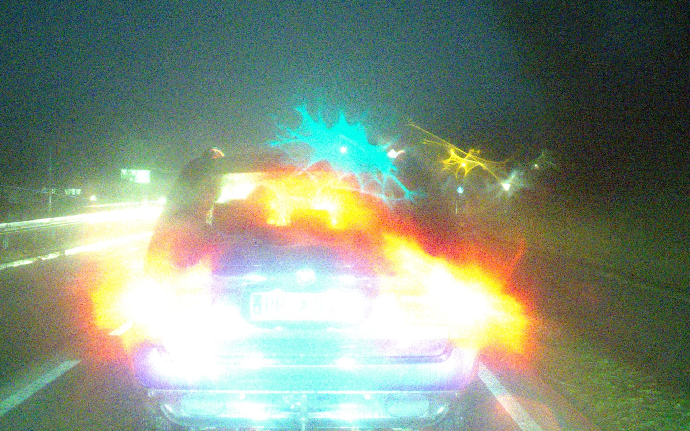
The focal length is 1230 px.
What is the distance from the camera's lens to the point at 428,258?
19.3 feet

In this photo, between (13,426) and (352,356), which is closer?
(352,356)

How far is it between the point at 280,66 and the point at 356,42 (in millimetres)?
383

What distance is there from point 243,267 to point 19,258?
18856 mm

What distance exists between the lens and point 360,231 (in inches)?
231

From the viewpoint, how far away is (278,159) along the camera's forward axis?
5.96 metres

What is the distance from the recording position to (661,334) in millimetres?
12614

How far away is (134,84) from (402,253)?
4.99 feet

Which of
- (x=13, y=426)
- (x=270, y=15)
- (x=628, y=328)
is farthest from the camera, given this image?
(x=628, y=328)

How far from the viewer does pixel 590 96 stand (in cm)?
4085

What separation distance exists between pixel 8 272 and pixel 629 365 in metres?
14.7

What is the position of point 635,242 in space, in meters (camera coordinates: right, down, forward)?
(7.02, 0.74, 29.50)

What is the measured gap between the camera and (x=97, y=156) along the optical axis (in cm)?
597

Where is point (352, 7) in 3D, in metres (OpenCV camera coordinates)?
(0.04, -0.96, 5.81)

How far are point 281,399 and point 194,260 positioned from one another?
0.78 metres

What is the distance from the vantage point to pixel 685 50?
28299 millimetres

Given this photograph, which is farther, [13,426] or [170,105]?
[13,426]

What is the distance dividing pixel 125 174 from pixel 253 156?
2.02 ft

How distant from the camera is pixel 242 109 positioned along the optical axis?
5896mm

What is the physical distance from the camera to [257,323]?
5.80 meters

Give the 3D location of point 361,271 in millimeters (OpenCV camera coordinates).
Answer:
(90, 286, 5855)

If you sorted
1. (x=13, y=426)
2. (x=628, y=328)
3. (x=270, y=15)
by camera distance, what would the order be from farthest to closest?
(x=628, y=328), (x=13, y=426), (x=270, y=15)
